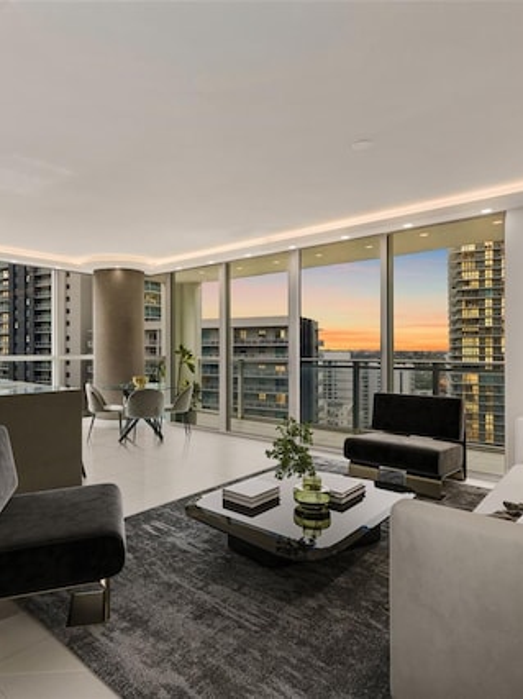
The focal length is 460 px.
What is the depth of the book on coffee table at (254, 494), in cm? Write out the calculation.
Endpoints: (223, 500), (279, 486)
True span ≈ 37.2 cm
Span in the image = √((279 - 223)² + (500 - 486)²) = 58 px
Depth = focal length × true span / span in the image = 460 × 37.2 / 58 = 295.0 cm
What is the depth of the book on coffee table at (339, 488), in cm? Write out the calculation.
Endpoints: (321, 485), (364, 492)
True span ≈ 29.3 cm
Span in the image = √((364 - 321)² + (492 - 485)²) = 44 px
Depth = focal length × true span / span in the image = 460 × 29.3 / 44 = 306.3 cm
